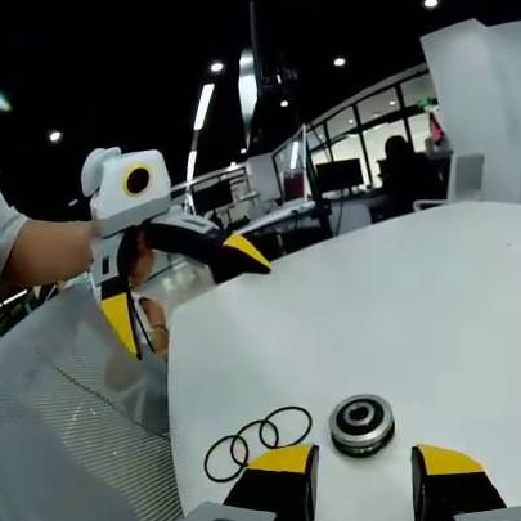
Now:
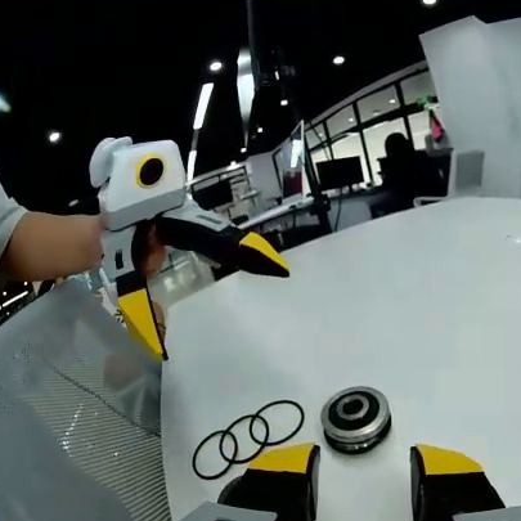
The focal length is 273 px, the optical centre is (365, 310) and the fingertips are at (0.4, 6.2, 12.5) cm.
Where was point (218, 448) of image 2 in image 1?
[228, 452]
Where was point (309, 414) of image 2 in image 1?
[317, 420]
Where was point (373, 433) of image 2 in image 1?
[378, 438]
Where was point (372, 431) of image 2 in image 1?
[377, 436]
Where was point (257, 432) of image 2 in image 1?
[267, 437]
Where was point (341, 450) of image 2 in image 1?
[348, 454]
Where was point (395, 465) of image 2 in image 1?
[398, 468]
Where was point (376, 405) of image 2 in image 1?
[381, 412]
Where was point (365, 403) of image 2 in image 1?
[371, 410]
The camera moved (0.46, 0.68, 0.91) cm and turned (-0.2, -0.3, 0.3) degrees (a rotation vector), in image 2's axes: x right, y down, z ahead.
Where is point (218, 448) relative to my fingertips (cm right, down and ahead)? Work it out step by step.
Same point in image 1: (228, 452)
Lens distortion: too large to triangulate
Estimated depth ≈ 15.9 cm
Right of the camera ≈ -10.7 cm
Down from the camera ≈ 10.1 cm
From the fingertips = (right, down, depth) - fingertips = (-10.7, 10.1, 15.9) - (0.4, 6.2, 12.5) = (-11.1, 3.9, 3.4) cm
Between the fingers? no
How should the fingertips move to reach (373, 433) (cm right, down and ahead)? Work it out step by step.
Same point in image 1: (378, 438)
Lens distortion: too large to triangulate
Estimated depth ≈ 14.1 cm
Right of the camera ≈ 0.5 cm
Down from the camera ≈ 6.9 cm
From the fingertips = (right, down, depth) - fingertips = (0.5, 6.9, 14.1) - (0.4, 6.2, 12.5) = (0.1, 0.7, 1.6) cm
Between the fingers? no
